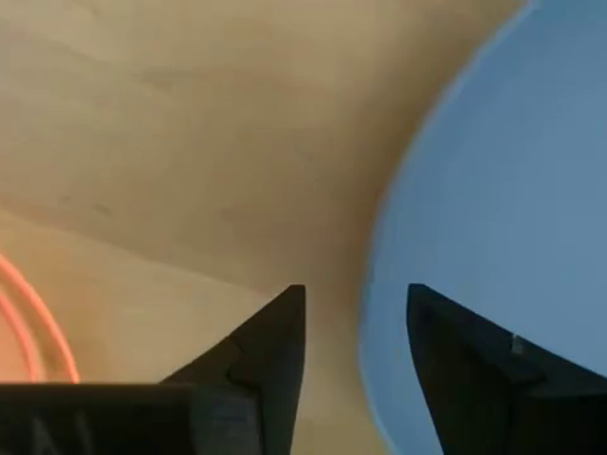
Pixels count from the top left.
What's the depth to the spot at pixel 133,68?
10.4cm or so.
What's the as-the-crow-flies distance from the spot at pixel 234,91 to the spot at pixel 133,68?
That's roughly 2.5cm.
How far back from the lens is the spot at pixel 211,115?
Roughly 11.1cm from the viewpoint.
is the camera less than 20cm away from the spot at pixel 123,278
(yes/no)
Yes
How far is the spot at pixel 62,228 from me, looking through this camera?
Its depth is about 11.4cm.
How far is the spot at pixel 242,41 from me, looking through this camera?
Looks like 10.6cm.
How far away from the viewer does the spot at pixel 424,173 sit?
Estimated at 12.8cm.
